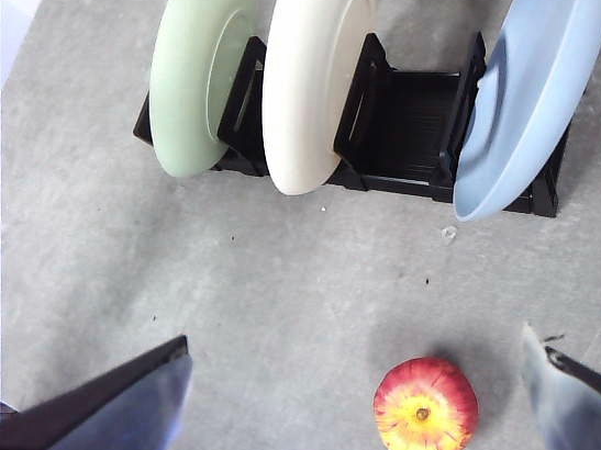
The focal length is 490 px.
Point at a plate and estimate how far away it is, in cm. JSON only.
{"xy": [206, 30], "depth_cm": 37.1}
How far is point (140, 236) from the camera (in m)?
0.569
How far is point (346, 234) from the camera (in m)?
0.456
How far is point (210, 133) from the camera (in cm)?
42.0
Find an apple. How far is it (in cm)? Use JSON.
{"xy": [425, 404], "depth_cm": 32.5}
